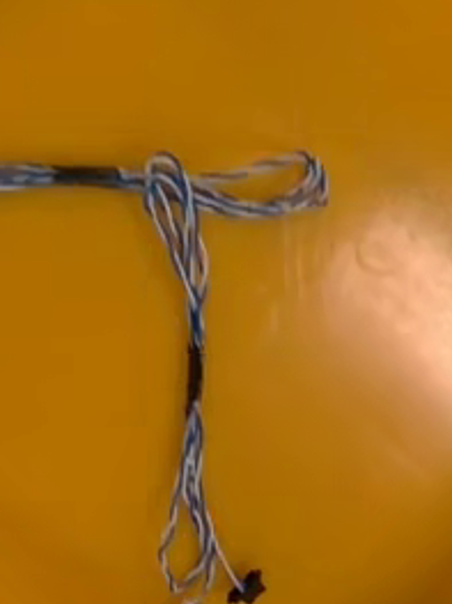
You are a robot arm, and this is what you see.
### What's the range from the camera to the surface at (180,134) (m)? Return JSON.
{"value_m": 0.269}

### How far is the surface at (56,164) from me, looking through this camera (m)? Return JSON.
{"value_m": 0.261}

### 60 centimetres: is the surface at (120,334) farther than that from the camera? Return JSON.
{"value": false}

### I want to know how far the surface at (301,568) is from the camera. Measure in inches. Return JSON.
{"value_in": 12.4}

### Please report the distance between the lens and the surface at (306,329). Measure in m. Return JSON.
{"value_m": 0.294}

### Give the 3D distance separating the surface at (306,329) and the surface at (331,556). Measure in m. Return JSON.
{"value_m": 0.084}

